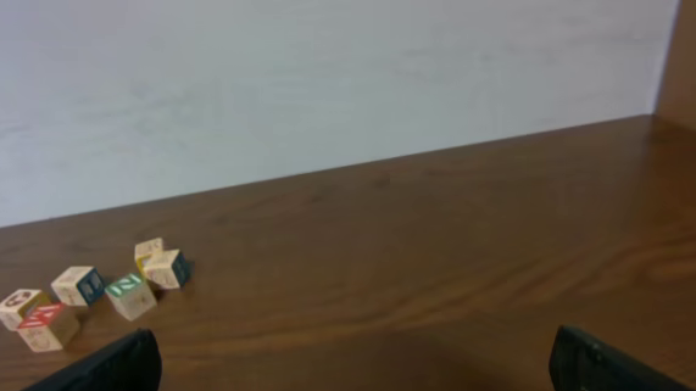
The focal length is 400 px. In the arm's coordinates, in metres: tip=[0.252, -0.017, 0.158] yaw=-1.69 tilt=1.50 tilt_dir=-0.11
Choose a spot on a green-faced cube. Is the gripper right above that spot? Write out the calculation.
Green-faced cube: at (129, 294)
Spot straight below the gripper: below the picture
Offset right in the picture ≈ -0.230 m
Offset up in the picture ≈ 0.223 m
Picture right, in the arm's axes = (cos(yaw), sin(yaw)) = (cos(-1.69), sin(-1.69)) = (-0.119, -0.993)
Picture up, in the arm's axes = (-sin(yaw), cos(yaw)) = (0.993, -0.119)
Move = offset right × picture right + offset up × picture up = -0.230 × (-0.119, -0.993) + 0.223 × (0.993, -0.119) = (0.249, 0.202) m
Target = tip + move = (0.252, -0.017) + (0.249, 0.202) = (0.501, 0.185) m
Length of the move = √(0.249² + 0.202²) = 0.321 m
Lined up (within 0.02 m)? 0.321 ≥ 0.02, so no
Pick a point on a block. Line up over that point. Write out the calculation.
Block: at (24, 299)
Spot straight below the gripper: below the picture
Offset right in the picture ≈ -0.338 m
Offset up in the picture ≈ 0.227 m
Picture right, in the arm's axes = (cos(yaw), sin(yaw)) = (cos(-1.69), sin(-1.69)) = (-0.119, -0.993)
Picture up, in the arm's axes = (-sin(yaw), cos(yaw)) = (0.993, -0.119)
Move = offset right × picture right + offset up × picture up = -0.338 × (-0.119, -0.993) + 0.227 × (0.993, -0.119) = (0.266, 0.309) m
Target = tip + move = (0.252, -0.017) + (0.266, 0.309) = (0.518, 0.292) m
Length of the move = √(0.266² + 0.309²) = 0.408 m
Already lined up (within 0.02 m)? 0.408 ≥ 0.02, so no
